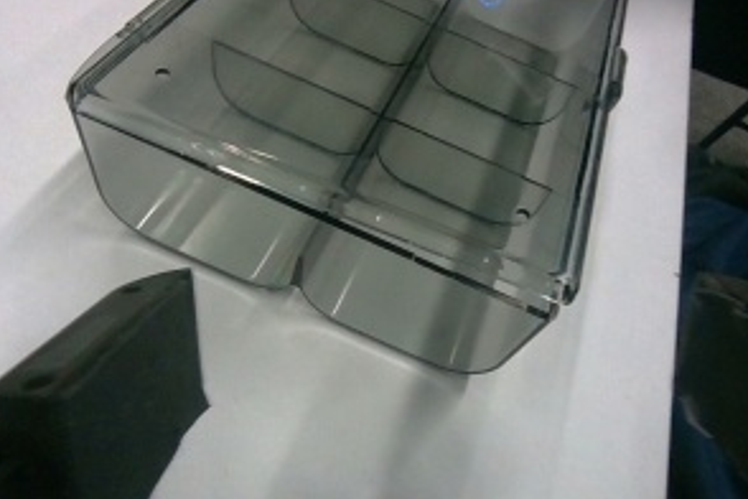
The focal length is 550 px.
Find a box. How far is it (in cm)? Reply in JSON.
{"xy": [370, 138], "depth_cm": 17.5}
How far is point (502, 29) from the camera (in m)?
0.26
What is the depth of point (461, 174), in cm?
20.6
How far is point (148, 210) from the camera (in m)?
0.15
